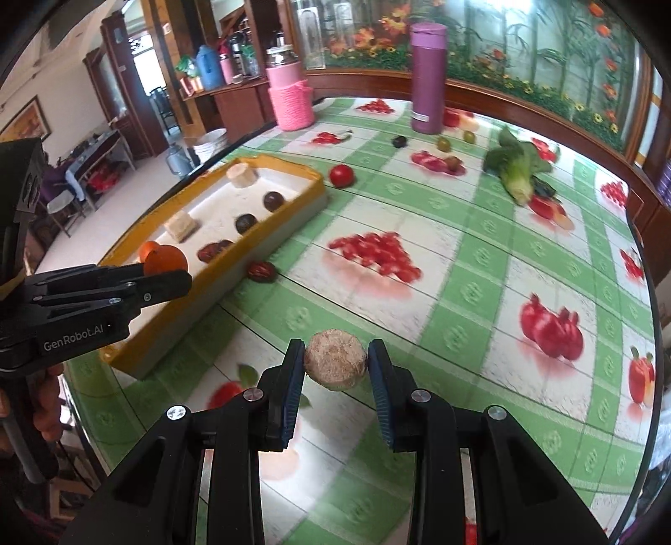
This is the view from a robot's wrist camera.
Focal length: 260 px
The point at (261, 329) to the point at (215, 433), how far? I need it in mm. 150 mm
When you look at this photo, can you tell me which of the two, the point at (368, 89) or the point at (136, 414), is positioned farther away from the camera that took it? The point at (368, 89)
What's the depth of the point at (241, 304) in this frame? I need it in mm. 230 mm
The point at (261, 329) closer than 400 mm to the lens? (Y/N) Y
